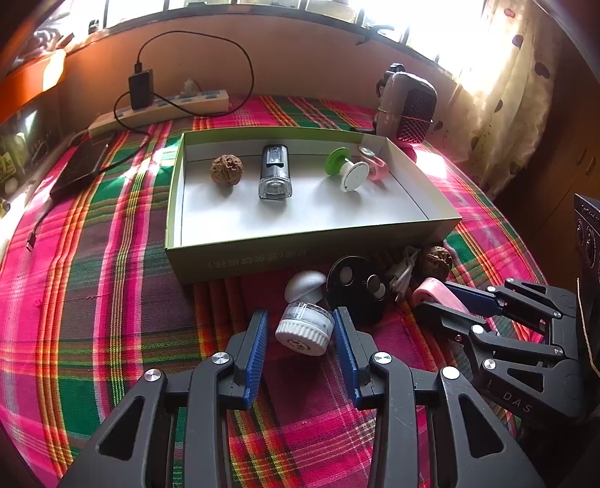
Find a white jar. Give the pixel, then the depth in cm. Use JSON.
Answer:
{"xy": [306, 327], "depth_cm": 10.4}

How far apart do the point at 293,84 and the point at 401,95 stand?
0.881ft

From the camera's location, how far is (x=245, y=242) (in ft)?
0.379

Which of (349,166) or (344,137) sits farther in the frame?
(344,137)

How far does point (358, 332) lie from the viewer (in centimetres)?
9.7

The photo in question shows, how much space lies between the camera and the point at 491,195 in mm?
617

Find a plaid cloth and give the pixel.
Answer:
(94,300)

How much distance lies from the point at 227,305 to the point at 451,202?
30.8 cm

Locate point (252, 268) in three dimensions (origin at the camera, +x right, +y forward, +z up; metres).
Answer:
(-0.028, 0.136, -0.008)

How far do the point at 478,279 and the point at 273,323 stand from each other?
0.680ft

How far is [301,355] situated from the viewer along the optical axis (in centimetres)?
12.0

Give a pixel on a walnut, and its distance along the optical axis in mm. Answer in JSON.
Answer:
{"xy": [226, 170], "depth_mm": 174}

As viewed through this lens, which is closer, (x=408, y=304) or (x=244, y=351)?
(x=244, y=351)

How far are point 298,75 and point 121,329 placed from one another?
540 mm

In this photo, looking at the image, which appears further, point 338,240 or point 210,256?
point 338,240

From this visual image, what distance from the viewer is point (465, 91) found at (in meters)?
0.450

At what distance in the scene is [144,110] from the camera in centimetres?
25.4

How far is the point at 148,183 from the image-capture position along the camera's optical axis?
0.180 m

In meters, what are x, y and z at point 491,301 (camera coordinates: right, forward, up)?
(0.134, 0.118, -0.033)

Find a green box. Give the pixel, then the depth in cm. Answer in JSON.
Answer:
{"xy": [300, 255], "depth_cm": 14.1}

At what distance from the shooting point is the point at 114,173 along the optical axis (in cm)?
18.4
